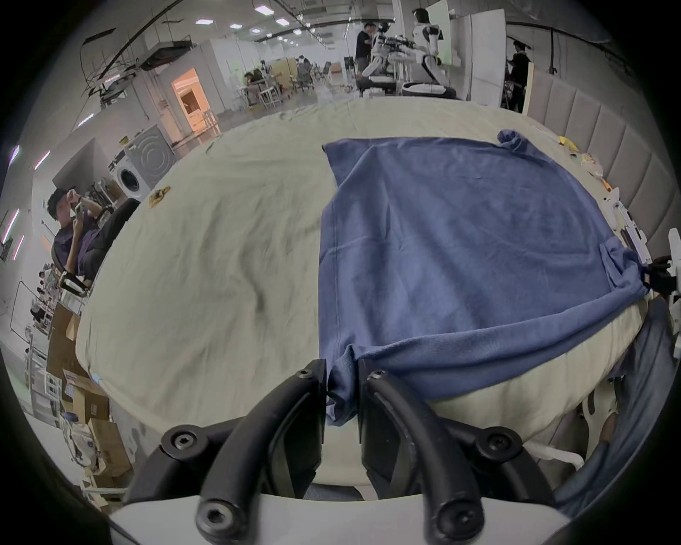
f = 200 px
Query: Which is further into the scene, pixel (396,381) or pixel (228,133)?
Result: pixel (228,133)
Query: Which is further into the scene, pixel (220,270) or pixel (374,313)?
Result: pixel (220,270)
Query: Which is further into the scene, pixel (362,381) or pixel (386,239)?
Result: pixel (386,239)
